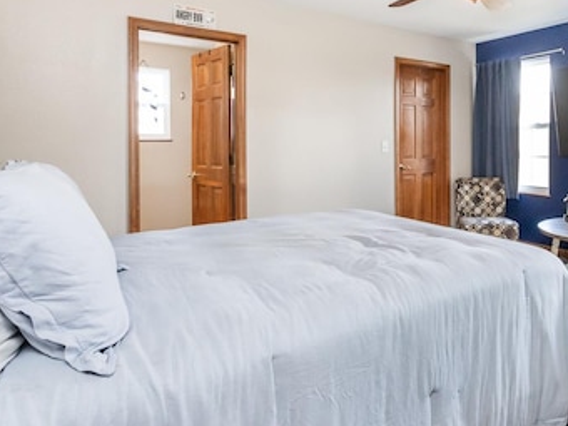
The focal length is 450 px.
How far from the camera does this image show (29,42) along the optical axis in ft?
10.8

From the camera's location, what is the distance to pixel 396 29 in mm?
4473

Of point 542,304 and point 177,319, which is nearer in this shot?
point 177,319

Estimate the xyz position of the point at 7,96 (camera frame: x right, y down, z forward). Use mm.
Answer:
(-1714, -778, 3295)

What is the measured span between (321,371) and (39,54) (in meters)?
3.08

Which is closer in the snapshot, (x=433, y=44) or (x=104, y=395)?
(x=104, y=395)

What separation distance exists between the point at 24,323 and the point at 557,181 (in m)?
4.68

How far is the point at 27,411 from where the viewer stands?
0.96 metres

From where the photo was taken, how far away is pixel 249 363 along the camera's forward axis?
1114 mm

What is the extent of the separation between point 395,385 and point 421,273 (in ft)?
1.22

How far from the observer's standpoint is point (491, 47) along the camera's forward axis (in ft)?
15.7

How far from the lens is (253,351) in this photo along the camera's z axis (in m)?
1.13

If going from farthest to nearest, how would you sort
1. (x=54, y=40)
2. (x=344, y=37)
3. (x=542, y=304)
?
(x=344, y=37) > (x=54, y=40) > (x=542, y=304)

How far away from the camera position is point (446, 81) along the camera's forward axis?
16.0 feet

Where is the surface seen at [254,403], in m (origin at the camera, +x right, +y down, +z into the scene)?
(-0.05, 0.43, 1.11)

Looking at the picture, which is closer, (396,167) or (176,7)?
(176,7)

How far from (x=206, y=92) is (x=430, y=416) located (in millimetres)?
3770

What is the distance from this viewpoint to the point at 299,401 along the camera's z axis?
1.17m

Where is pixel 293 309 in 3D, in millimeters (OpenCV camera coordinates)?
(39, 256, 1268)

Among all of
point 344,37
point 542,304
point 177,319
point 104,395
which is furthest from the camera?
point 344,37

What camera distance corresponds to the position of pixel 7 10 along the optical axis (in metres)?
3.22

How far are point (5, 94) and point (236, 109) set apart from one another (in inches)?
59.1

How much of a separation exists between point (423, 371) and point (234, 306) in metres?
0.59
